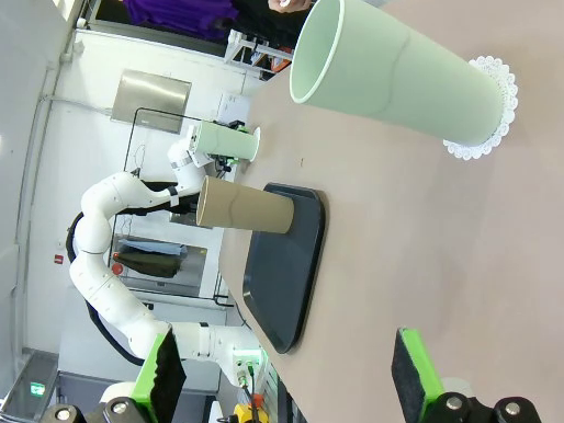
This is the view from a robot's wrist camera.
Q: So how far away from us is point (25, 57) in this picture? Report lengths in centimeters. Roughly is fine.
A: 295
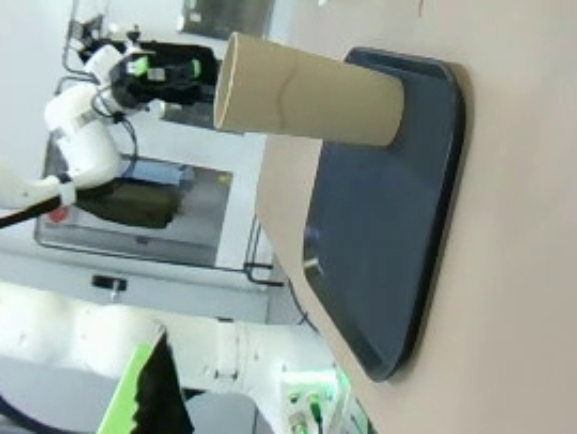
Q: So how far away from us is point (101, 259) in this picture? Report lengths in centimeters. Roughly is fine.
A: 463
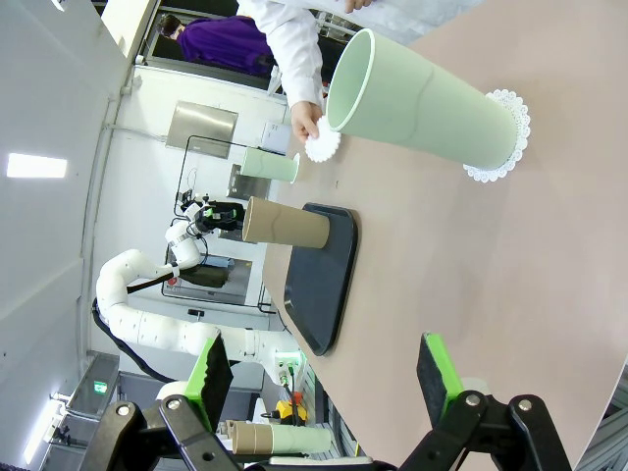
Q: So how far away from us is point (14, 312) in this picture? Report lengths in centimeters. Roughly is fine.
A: 208
